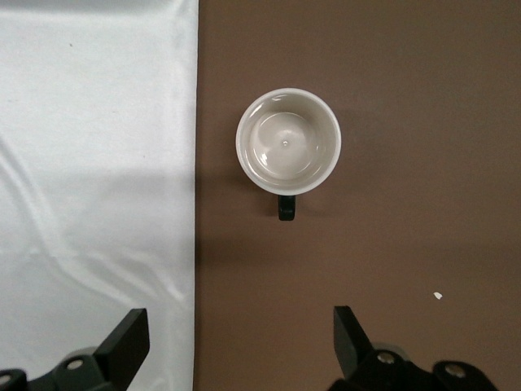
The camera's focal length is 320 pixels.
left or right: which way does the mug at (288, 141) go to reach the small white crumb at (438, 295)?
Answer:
right
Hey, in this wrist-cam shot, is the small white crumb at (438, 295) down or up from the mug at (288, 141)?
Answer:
down
